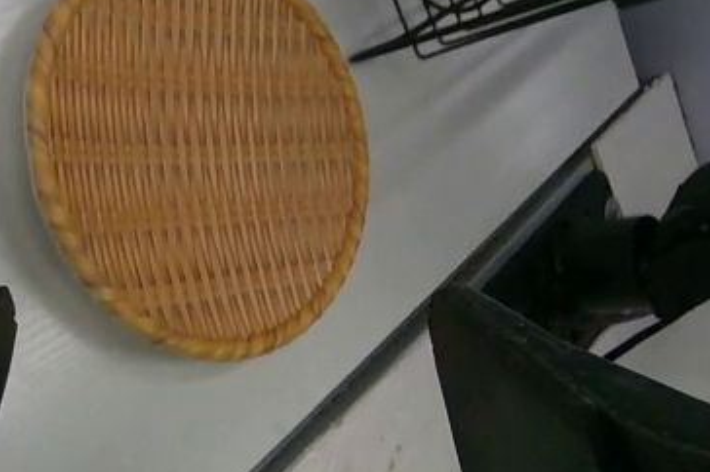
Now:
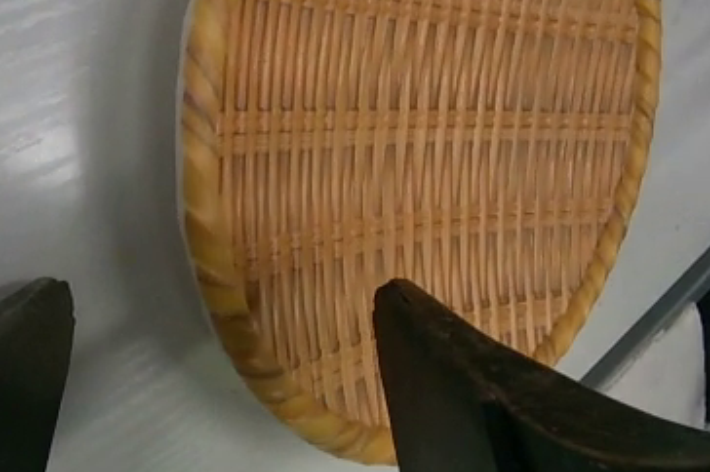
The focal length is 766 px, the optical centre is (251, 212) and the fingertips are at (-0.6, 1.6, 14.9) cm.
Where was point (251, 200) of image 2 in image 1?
[79, 190]
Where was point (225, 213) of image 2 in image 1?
[62, 194]
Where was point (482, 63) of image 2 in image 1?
[233, 115]
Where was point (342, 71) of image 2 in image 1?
[132, 121]
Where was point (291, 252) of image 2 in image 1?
[112, 223]
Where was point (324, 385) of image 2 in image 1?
[147, 303]
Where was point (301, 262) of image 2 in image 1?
[120, 230]
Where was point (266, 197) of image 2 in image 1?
[90, 189]
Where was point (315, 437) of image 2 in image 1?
[140, 330]
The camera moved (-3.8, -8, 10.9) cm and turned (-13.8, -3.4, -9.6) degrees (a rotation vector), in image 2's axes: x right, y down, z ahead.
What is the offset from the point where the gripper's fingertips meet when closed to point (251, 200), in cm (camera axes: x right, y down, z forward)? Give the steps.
Match in image 1: (79, 190)
Lens distortion: small
Without the rotation = (79, 190) rotated by (13.8, 3.4, 9.6) degrees = (142, -23)
Parallax in y = -23 − 200 = -223 px
Pixels from centre = -23 − 212 = -235 px
Depth = (focal length × move down − pixels from centre × move ahead) / parallax = (766 × (-8) − (-235) × 10.9) / (-223) = (-6128 − (-2561.5)) / (-223) = -3566.5 / (-223) = 16.0 cm
Right of the camera = (x − centre x) × depth / focal length = (251 − 251) × 16.0 / 766 = 0.0 cm
Down from the camera = (y − centre y) × depth / focal length = (200 − 212) × 16.0 / 766 = -0.3 cm
From the fingertips = (right, down, depth) − fingertips = (0.0, -0.3, 16.0) − (-0.6, 1.6, 14.9) = (0.6, -1.9, 1.1) cm
If I closed now, would that point be between the fingertips? no
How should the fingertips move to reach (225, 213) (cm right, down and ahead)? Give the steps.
Match in image 1: (62, 194)
Lens distortion: small
Without the rotation = (62, 194) rotated by (13.8, 3.4, 9.6) degrees = (125, -22)
Parallax in y = -22 − 213 = -235 px
Pixels from centre = -22 − 212 = -234 px
Depth = (focal length × move down − pixels from centre × move ahead) / parallax = (766 × (-8) − (-234) × 10.9) / (-235) = (-6128 − (-2550.6)) / (-235) = -3577.4 / (-235) = 15.2 cm
Right of the camera = (x − centre x) × depth / focal length = (225 − 251) × 15.2 / 766 = -0.5 cm
Down from the camera = (y − centre y) × depth / focal length = (213 − 212) × 15.2 / 766 = 0.0 cm
From the fingertips = (right, down, depth) − fingertips = (-0.5, 0.0, 15.2) − (-0.6, 1.6, 14.9) = (0.1, -1.6, 0.3) cm
If I closed now, would that point be between the fingertips? maybe
